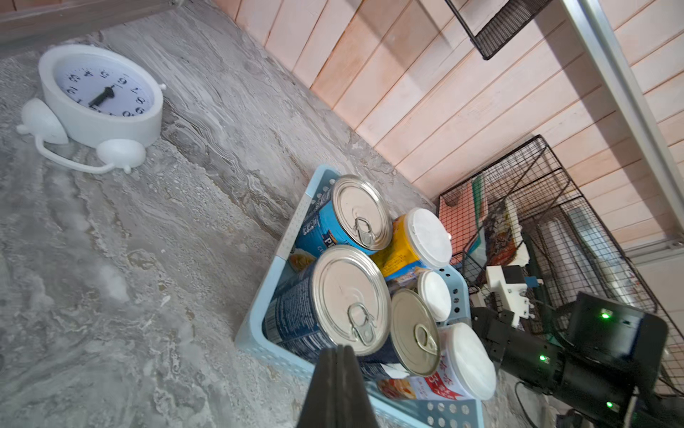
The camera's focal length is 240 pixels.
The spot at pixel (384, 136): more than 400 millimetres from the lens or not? yes
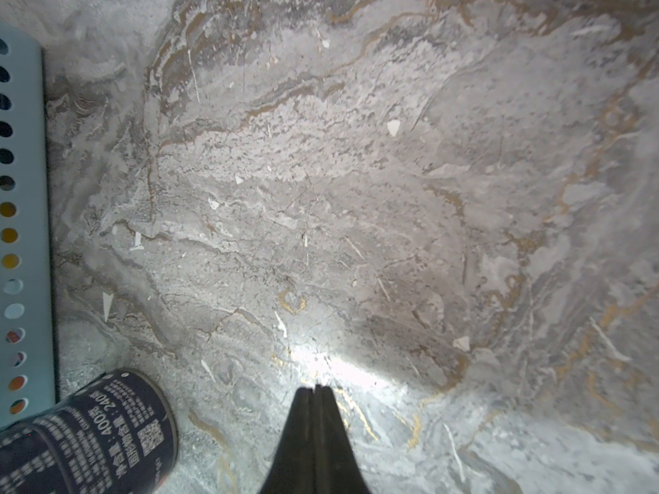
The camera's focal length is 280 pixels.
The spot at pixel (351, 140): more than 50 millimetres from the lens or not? yes
